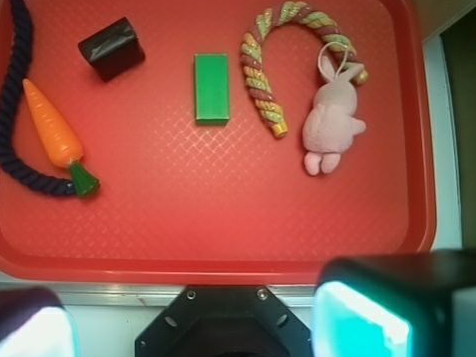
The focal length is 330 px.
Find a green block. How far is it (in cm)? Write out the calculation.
Position in the image: (212, 89)
Endpoints: (211, 54), (211, 123)
Apparent size = 123 - 54 = 69 px
True size: about 6.1 cm
Depth = focal length * true size / apparent size = 330 * 6.1 / 69 = 29.2 cm
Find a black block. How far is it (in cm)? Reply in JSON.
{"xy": [112, 49], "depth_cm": 26.1}
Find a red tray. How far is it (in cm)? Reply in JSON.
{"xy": [195, 236], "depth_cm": 28.7}
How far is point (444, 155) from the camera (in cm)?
30.5
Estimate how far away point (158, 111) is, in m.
0.296
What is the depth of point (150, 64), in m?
0.300
